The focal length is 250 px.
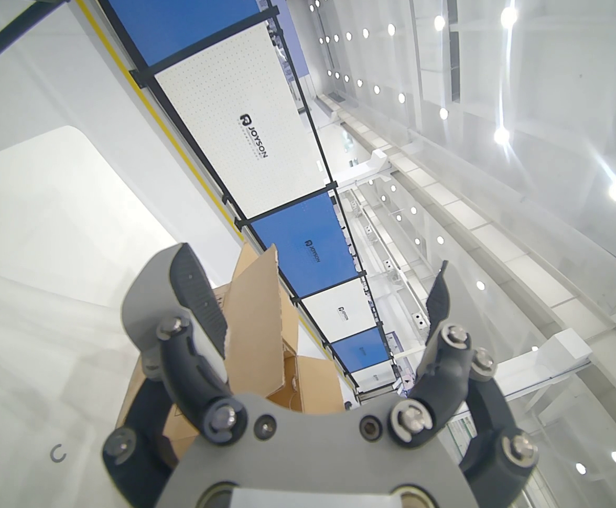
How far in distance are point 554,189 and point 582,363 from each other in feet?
10.78

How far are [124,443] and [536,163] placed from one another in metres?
5.36

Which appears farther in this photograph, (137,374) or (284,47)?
(284,47)

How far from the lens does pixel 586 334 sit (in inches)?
151.30

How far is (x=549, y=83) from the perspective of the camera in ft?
9.23

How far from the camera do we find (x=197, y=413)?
0.07 metres

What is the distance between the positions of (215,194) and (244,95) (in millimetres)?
985

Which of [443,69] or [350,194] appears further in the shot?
[350,194]

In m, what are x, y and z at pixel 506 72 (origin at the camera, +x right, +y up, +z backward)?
(2.890, 2.671, -3.292)

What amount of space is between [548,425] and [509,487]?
8.22 meters

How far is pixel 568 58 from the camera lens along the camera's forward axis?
2.46 meters

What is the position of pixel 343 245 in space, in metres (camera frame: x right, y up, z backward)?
(0.489, 0.123, -3.398)

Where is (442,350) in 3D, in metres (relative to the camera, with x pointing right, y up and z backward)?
(0.041, -0.030, -0.075)

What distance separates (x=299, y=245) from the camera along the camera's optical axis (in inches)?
129.95

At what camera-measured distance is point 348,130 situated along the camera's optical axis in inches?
308.13

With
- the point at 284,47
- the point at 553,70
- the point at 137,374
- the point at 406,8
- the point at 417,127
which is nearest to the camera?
the point at 137,374

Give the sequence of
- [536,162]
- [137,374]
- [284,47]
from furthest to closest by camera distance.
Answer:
[536,162] > [284,47] > [137,374]

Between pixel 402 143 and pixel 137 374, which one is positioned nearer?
pixel 137 374

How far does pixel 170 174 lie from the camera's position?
1.95 metres

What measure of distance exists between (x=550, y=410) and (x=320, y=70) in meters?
11.21

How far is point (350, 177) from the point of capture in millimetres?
6956

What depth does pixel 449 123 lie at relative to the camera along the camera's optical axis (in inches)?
196.90

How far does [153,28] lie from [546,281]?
264.39 inches
